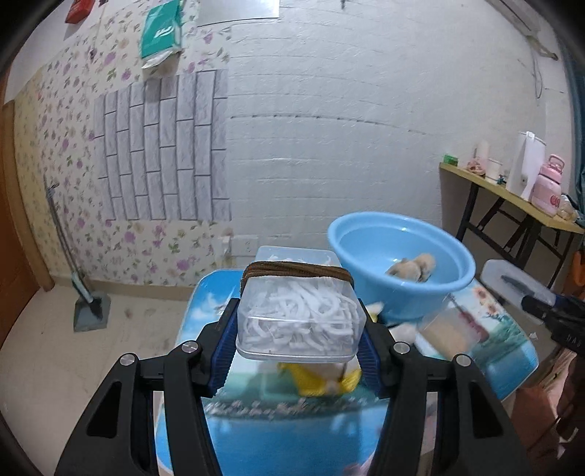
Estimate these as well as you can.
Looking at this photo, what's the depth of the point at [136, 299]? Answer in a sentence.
The point at [136, 299] sits about 99.5 cm away.
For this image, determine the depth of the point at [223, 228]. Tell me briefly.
Looks like 87.4 cm.
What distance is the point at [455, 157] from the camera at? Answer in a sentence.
Its depth is about 76.6 cm.
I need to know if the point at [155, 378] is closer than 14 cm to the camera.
Yes
